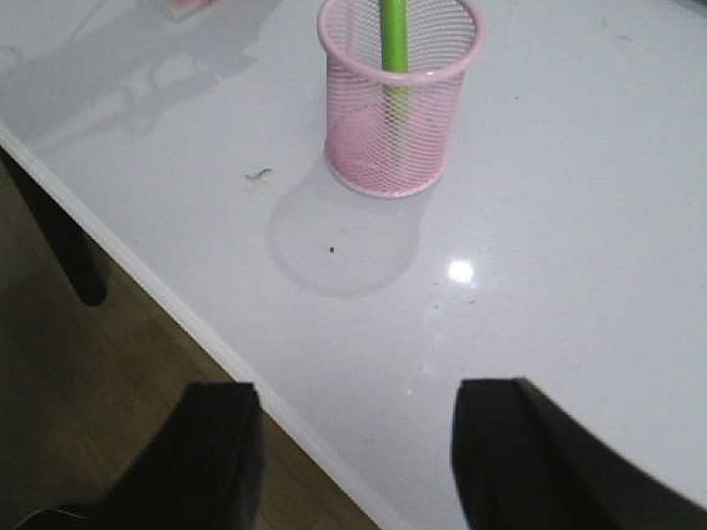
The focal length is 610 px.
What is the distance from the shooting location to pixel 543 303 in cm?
35.6

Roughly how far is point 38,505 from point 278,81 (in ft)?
3.027

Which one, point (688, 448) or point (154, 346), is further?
point (154, 346)

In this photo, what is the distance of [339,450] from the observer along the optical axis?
0.307 meters

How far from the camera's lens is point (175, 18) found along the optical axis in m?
0.482

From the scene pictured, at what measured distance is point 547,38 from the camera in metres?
0.485

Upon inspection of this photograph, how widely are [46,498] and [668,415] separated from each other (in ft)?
3.399

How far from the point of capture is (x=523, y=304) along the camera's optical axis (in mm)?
355

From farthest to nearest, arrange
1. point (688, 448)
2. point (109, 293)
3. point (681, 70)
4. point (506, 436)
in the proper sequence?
1. point (109, 293)
2. point (681, 70)
3. point (688, 448)
4. point (506, 436)

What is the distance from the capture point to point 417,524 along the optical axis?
290 millimetres

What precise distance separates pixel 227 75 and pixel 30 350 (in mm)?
950

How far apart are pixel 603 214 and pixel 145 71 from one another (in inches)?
13.09

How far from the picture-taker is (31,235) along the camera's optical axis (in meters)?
1.320

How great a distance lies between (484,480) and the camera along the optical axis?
0.091 meters

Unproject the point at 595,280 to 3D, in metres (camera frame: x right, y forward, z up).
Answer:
(0.141, 0.366, -0.009)

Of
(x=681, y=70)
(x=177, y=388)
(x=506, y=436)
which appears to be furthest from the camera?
(x=177, y=388)

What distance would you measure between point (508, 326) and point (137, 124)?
278 mm

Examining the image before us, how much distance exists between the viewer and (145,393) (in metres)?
1.143

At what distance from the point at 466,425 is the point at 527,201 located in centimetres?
31.3

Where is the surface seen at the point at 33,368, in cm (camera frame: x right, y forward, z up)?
(-60.3, 116.2, -19.4)

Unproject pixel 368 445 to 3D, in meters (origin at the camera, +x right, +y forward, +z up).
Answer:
(0.007, 0.308, -0.090)

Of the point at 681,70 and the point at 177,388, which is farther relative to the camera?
the point at 177,388

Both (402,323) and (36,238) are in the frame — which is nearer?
(402,323)
